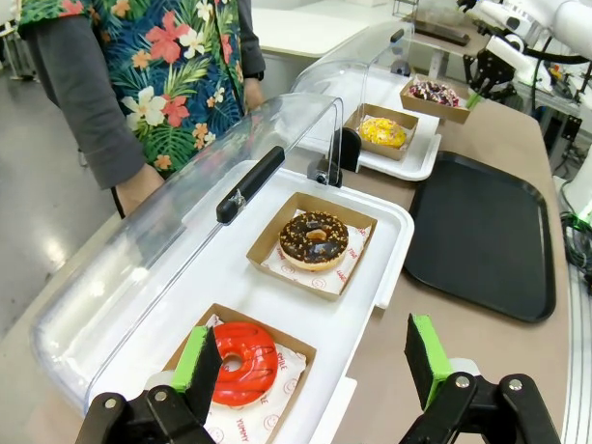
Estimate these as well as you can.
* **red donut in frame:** true
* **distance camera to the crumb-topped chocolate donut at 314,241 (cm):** 46.1
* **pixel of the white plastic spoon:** not found
